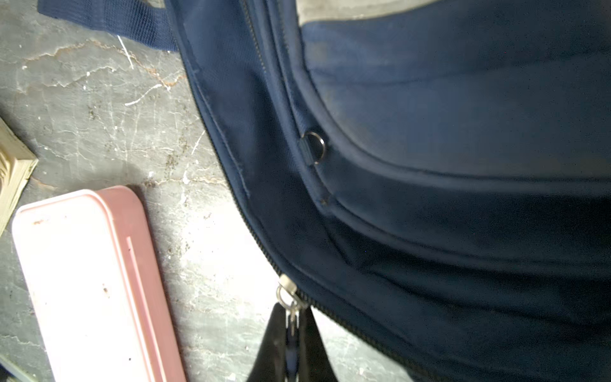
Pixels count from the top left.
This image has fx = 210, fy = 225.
1. How far off is the pink case at pixel [88, 281] from whoever took this picture in mm? Return JSON.
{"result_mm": 138}
2. Has the spot at pixel [261, 265] got more than 70 mm of space between it and the camera? Return JSON.
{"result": true}
3. Estimate the real-world distance between the spot at pixel [164, 31] and the pink case at pixel [88, 281]. I need it in mm. Return JSON.
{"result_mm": 158}
4. Measure the straight-line distance from the spot at pixel [261, 265] to the spot at pixel [118, 322]. I need it in mm. Return JSON.
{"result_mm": 98}
5. What's the length of the vector from the spot at pixel [120, 336] to the spot at pixel [201, 128] in mm? Return JSON.
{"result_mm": 138}
6. Based on this photo, what's the distance between the spot at pixel [96, 123] and the spot at pixel [266, 279] in mm? Return JSON.
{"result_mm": 165}
7. Camera distance of the spot at pixel [266, 279] in mm? Return JSON.
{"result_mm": 144}
8. The spot at pixel [118, 322] is how far from the camera in mm? Return JSON.
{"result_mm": 138}
